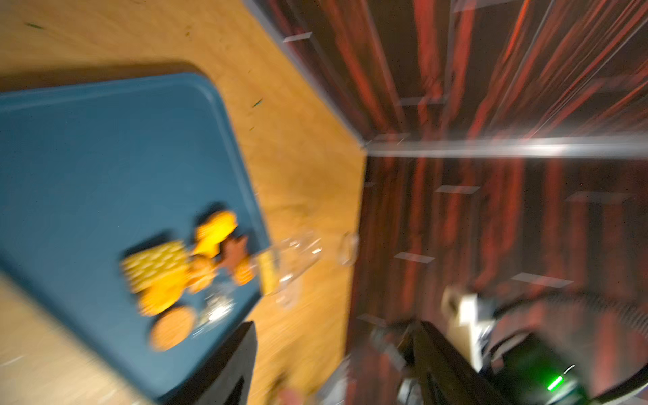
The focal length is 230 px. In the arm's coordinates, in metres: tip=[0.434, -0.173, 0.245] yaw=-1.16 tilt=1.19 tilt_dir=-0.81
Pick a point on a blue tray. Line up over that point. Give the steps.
Blue tray: pixel (120, 156)
Spot straight below the gripper: (73, 257)
Gap right in the picture ≈ 0.037 m
Gap up in the picture ≈ 0.077 m
Picture right, in the arm's axes = (cos(yaw), sin(yaw)) = (cos(-1.16), sin(-1.16)) = (0.399, -0.917)
Picture up, in the arm's axes = (-sin(yaw), cos(yaw)) = (0.917, 0.399)
Move = gap right × picture right + gap up × picture up = 0.037 × (0.399, -0.917) + 0.077 × (0.917, 0.399) = (0.085, -0.003) m
Goal = tip + move = (0.434, -0.173) + (0.085, -0.003) = (0.519, -0.176) m
Length of the move = √(0.085² + (-0.003)²) = 0.085 m
Lined up to begin with (within 0.02 m)? 0.085 ≥ 0.02, so no
